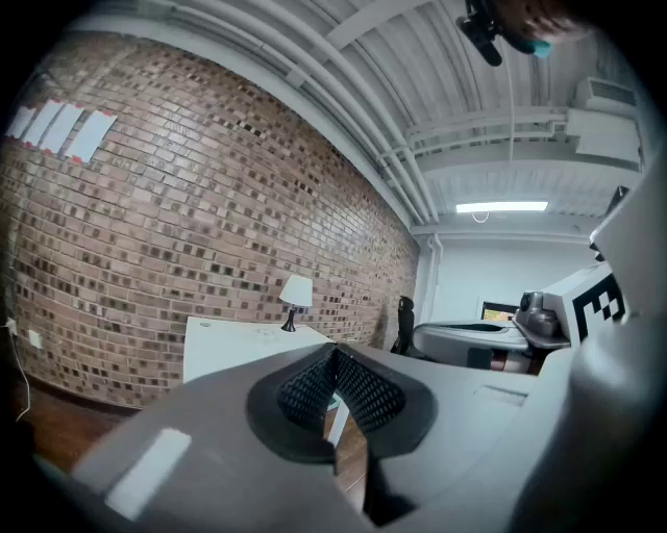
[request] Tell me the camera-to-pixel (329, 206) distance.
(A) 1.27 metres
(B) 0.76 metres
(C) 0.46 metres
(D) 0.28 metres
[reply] (A) 1.27 metres
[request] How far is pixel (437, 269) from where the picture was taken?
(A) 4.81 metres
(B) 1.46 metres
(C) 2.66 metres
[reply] (C) 2.66 metres
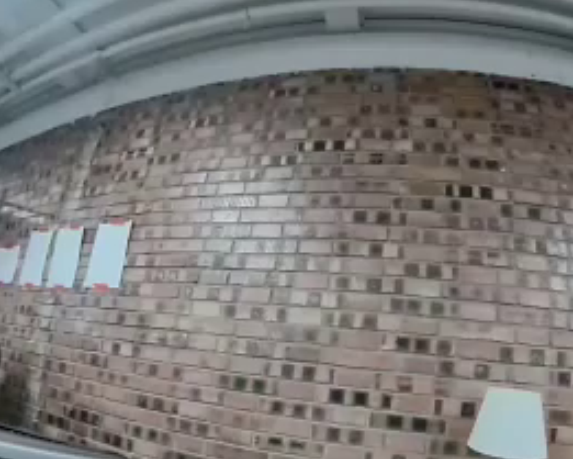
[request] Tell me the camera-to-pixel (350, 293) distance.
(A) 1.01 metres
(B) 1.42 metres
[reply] (A) 1.01 metres
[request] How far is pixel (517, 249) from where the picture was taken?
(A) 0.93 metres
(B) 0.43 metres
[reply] (A) 0.93 metres
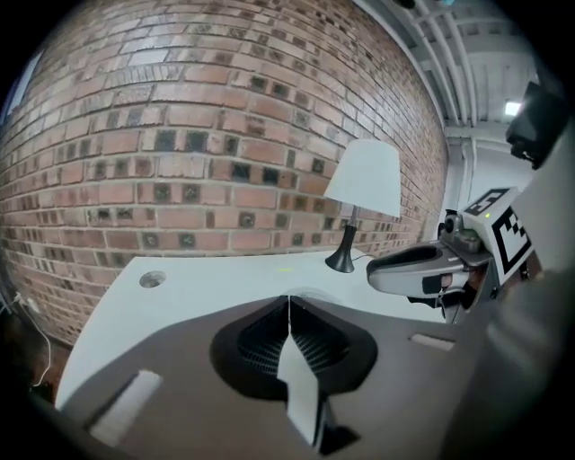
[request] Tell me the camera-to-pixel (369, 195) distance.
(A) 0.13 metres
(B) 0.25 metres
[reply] (B) 0.25 metres
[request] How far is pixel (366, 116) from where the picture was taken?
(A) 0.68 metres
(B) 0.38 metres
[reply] (B) 0.38 metres
